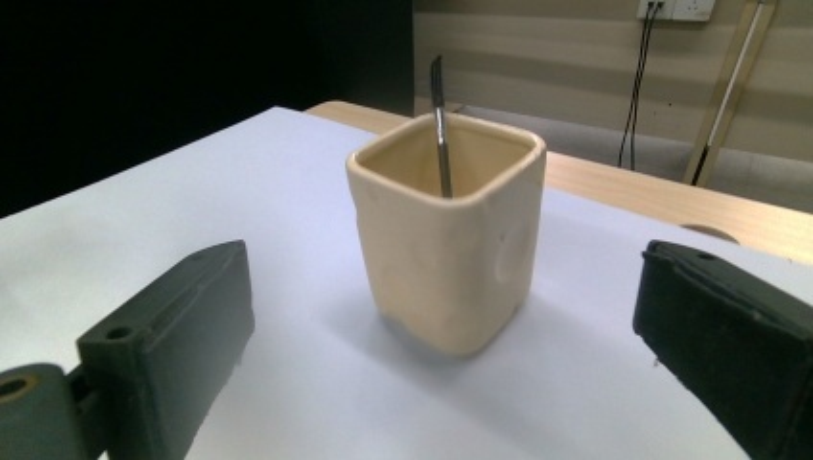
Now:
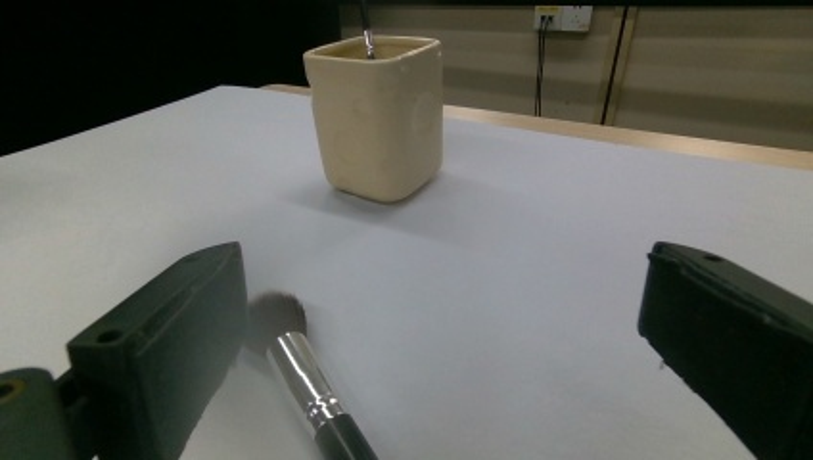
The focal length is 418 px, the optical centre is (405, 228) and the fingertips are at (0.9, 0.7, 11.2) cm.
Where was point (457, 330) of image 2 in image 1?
out of view
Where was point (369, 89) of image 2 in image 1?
[435, 234]
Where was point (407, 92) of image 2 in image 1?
[491, 235]
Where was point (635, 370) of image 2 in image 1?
out of view
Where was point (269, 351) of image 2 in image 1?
out of view
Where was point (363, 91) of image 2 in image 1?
[427, 234]
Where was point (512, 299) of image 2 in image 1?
out of view
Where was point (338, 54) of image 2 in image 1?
[397, 160]
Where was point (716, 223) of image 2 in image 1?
out of view
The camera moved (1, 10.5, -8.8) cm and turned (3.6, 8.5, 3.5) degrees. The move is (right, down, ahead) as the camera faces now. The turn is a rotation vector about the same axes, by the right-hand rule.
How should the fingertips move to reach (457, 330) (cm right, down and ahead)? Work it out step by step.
In image 1: out of view, so can't triangulate
Estimated depth: about 21.7 cm
Right of the camera = (x - centre x) * depth / focal length = (457 - 405) * 21.7 / 418 = 2.7 cm
Down from the camera = (y - centre y) * depth / focal length = (330 - 228) * 21.7 / 418 = 5.3 cm
Offset = (right, down, depth) - fingertips = (2.7, 5.3, 21.7) - (0.9, 0.7, 11.2) = (1.8, 4.6, 10.5) cm
Is that point where the fingertips would close? no
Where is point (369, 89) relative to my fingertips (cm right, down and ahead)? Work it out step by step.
In image 1: (435, 234)
Lens distortion: small
Without the rotation = (435, 234) rotated by (-3.6, -8.5, -3.5) degrees = (374, 260)
Shift in y = 260 - 89 = 171 px
Pixels from centre = 260 - 228 = 32 px
Depth = (focal length * move down - pixels from centre * move ahead) / shift = (418 * 10.5 - 32 * (-8.8)) / 171 = (4389 - (-281.6)) / 171 = 4670.6 / 171 = 27.3 cm
Right of the camera = (x - centre x) * depth / focal length = (369 - 405) * 27.3 / 418 = -2.4 cm
Down from the camera = (y - centre y) * depth / focal length = (89 - 228) * 27.3 / 418 = -9.1 cm
Offset = (right, down, depth) - fingertips = (-2.4, -9.1, 27.3) - (0.9, 0.7, 11.2) = (-3.3, -9.8, 16.1) cm
Is that point where the fingertips would close? no
